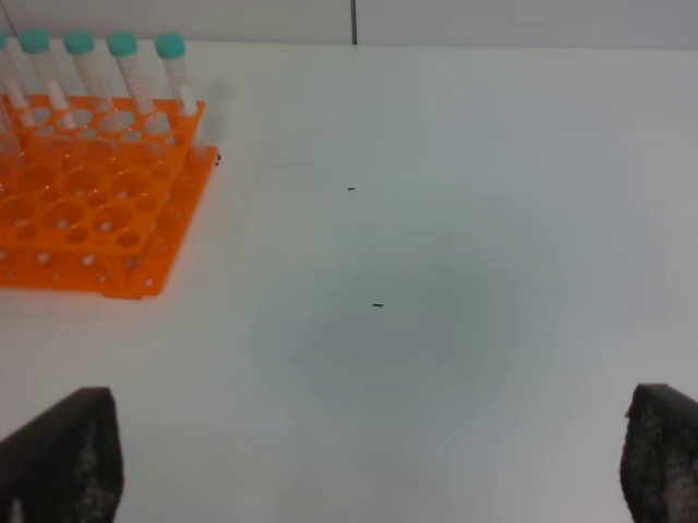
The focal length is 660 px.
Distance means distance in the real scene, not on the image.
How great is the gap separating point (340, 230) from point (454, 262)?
0.092m

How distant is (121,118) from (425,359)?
1.037 ft

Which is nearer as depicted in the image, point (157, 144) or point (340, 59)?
point (157, 144)

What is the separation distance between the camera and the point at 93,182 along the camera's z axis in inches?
19.64

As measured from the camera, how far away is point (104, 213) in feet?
1.536

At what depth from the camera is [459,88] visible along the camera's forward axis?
63.6 centimetres

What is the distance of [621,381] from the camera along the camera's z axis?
0.428m

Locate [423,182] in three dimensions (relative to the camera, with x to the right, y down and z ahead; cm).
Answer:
(6.0, -6.7, 55.3)

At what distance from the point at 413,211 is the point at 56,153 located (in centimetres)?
28.1

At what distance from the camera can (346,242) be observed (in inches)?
20.21

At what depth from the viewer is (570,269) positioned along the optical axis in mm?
489

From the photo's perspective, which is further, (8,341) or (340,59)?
(340,59)

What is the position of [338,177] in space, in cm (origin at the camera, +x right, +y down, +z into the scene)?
(-1.1, -7.2, 56.2)

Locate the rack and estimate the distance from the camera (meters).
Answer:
(88, 218), 0.461 meters

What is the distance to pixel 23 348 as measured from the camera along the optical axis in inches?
18.18

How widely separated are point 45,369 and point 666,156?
0.510m

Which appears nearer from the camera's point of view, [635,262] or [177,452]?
[177,452]

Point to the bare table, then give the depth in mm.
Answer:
(436, 274), 490 mm

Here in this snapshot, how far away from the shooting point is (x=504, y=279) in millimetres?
485
